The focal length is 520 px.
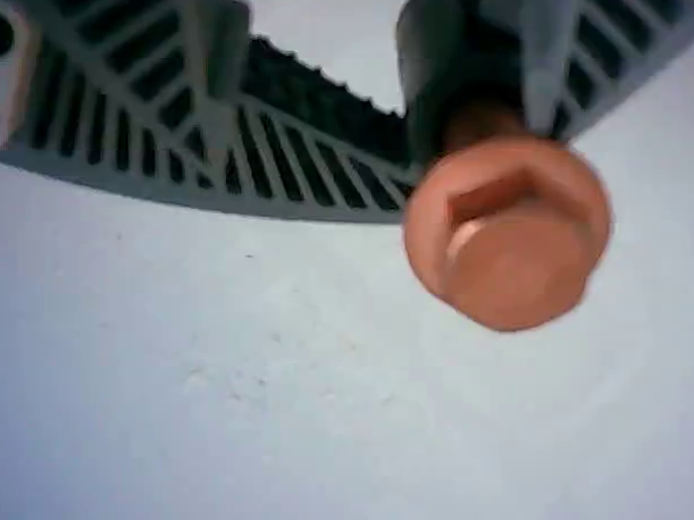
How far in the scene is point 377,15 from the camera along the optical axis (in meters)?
0.346

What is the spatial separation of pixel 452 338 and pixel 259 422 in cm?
11.2

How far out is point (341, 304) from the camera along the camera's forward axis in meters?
0.281

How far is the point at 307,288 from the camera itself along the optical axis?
28.1cm

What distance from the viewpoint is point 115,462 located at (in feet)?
0.794

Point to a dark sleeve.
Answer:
(450, 77)

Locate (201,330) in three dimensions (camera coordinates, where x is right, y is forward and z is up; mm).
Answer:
(-75, 266, -37)

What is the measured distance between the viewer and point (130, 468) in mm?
242

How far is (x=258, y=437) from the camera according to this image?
25.5 centimetres

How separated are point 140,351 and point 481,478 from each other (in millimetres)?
184

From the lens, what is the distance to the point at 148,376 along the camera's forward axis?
0.838ft

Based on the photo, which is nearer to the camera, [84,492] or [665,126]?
[84,492]

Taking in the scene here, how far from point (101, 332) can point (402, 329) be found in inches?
6.09

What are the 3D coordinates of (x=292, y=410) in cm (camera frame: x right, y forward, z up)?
(-2.7, 26.2, -7.6)

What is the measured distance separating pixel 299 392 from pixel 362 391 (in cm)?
3.3

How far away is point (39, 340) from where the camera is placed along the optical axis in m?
0.253

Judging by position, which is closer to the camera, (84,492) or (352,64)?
(84,492)
